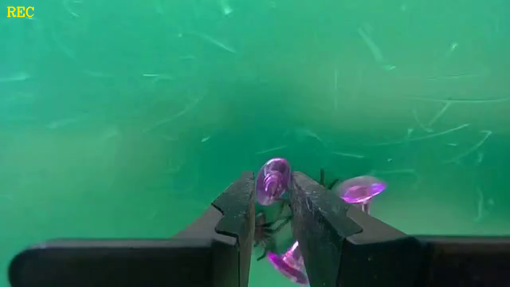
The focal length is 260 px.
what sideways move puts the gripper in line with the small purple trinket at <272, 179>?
Left 0.2 centimeters

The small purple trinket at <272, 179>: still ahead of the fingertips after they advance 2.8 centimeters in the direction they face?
Nope

